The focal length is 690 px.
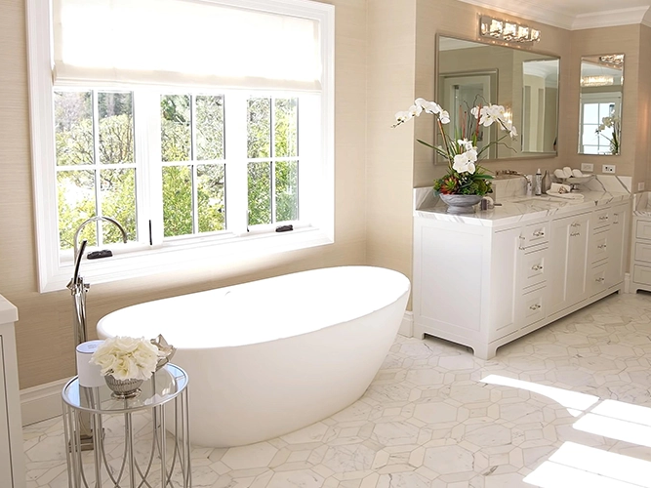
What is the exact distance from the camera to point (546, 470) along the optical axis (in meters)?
3.00

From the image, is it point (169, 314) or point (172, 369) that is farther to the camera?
point (169, 314)

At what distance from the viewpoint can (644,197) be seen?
6.01 m

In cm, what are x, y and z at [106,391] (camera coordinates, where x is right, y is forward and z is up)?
(-72, 228, -49)

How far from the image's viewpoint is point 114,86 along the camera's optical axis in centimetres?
347

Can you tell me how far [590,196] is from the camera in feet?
18.5

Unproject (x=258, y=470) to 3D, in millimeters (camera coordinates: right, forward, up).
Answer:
(-291, 2989, -982)

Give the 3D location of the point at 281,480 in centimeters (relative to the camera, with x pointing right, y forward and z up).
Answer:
(-18, 291, -100)

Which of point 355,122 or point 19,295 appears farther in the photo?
point 355,122

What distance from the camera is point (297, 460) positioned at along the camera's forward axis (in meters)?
3.08

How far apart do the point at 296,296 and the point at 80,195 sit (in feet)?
4.40

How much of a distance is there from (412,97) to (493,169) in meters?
1.16

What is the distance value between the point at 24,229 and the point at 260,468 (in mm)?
1551

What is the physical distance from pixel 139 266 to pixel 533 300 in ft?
8.66

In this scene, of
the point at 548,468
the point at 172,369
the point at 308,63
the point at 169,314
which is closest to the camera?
the point at 172,369

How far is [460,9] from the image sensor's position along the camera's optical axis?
4.80m

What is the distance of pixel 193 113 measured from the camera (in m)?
3.97

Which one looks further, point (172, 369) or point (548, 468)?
point (548, 468)

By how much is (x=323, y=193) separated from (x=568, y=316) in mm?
2199

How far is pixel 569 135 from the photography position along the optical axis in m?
6.17

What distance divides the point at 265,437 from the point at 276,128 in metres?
2.03

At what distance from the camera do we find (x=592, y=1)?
5.21 m

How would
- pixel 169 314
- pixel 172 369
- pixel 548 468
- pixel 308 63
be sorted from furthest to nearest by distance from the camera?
pixel 308 63 > pixel 169 314 > pixel 548 468 > pixel 172 369
